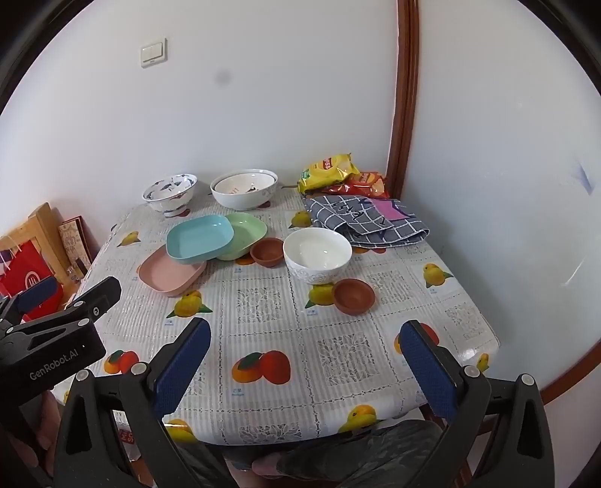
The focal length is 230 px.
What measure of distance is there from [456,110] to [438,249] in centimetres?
42.9

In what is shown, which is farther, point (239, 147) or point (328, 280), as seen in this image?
point (239, 147)

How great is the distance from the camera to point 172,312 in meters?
0.354

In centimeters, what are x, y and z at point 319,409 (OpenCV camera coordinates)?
(1.8, 19.8, 25.1)

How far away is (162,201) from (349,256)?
501 millimetres

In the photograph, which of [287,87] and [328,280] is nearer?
[328,280]

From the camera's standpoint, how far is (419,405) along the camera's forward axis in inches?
10.12

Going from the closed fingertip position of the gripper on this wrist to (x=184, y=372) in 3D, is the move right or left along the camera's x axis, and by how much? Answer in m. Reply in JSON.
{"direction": "left", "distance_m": 0.052}

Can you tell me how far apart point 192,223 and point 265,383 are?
0.373m

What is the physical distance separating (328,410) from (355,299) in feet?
0.627

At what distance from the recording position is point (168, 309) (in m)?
0.358

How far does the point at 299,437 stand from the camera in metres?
0.232

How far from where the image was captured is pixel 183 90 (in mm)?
499

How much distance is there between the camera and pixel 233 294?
0.397 m

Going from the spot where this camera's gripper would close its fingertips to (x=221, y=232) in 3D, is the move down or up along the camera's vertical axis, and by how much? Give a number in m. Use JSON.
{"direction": "up", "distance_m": 0.085}

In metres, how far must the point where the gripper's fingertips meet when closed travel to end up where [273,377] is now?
0.208

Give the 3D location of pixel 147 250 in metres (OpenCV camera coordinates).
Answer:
(-0.393, -0.014, 0.480)

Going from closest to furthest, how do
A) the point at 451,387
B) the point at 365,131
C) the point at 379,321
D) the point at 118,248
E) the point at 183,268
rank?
the point at 451,387, the point at 379,321, the point at 183,268, the point at 118,248, the point at 365,131

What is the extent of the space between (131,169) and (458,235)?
1.066 metres

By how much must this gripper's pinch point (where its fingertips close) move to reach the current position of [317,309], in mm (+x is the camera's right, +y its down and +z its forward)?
(20, 53, 248)

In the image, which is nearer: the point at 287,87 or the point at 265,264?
the point at 265,264

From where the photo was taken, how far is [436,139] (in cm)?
55.6

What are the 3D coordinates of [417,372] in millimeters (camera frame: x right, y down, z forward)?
(51, 53, 87)

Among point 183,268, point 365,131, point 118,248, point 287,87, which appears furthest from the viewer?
point 365,131

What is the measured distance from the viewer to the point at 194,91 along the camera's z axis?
51.1 cm

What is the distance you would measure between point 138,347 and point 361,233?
0.496 meters

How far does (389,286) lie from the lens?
1.370 ft
